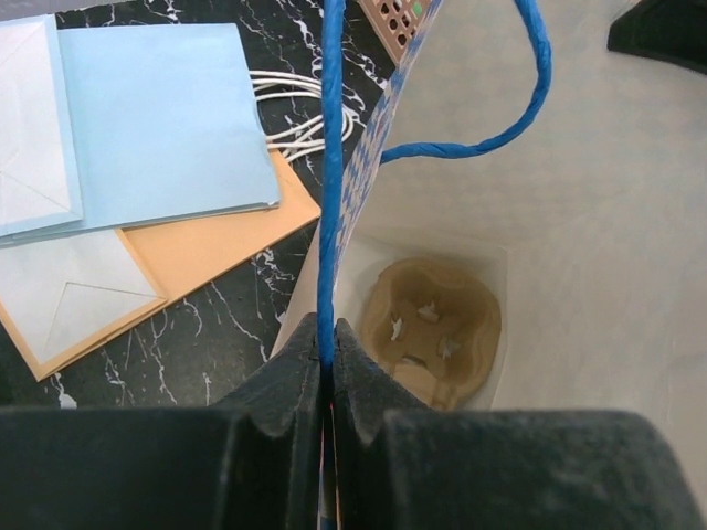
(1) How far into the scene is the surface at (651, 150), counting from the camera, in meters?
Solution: It's 0.245 m away.
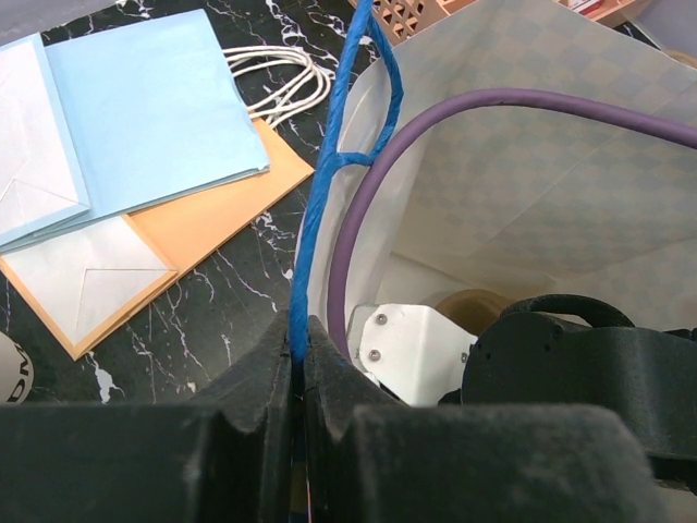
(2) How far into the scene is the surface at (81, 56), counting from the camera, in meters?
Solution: It's 0.443 m away.
